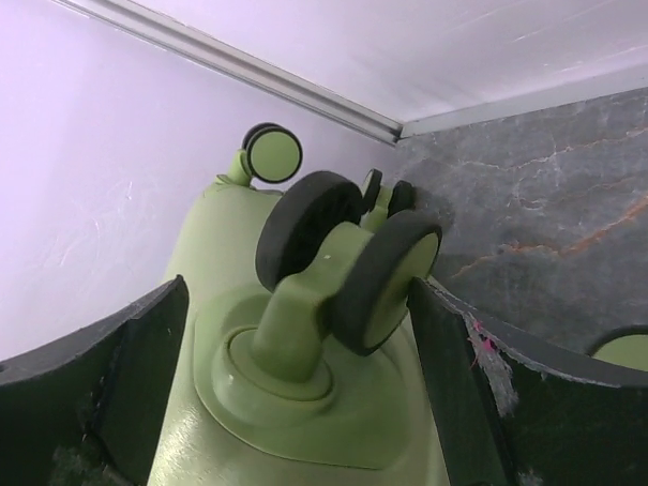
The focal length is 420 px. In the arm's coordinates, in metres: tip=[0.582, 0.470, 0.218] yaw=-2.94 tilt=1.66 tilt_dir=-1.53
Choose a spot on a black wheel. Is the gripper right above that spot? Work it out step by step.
Black wheel: at (367, 306)
Spot straight below the gripper: (643, 411)
Error right in the image ~ 0.018 m, ignoring height (the point only appears left of the landing spot because of the viewpoint)
Error up in the image ~ -0.016 m, ignoring height (the point only appears above the landing spot because of the viewpoint)
Image right, in the arm's axes = (cos(yaw), sin(yaw)) = (cos(-2.94), sin(-2.94)) = (-0.980, -0.200)
Image up, in the arm's axes = (-sin(yaw), cos(yaw)) = (0.200, -0.980)
Move = error right * image right + error up * image up = 0.018 * (-0.980, -0.200) + (-0.016) * (0.200, -0.980) = (-0.021, 0.012) m
New position = tip + move = (0.582, 0.470) + (-0.021, 0.012) = (0.561, 0.482) m
Distance to move = sqrt((-0.021)**2 + 0.012**2) = 0.024 m
Lined up (within 0.02 m)? 0.024 >= 0.02, so no
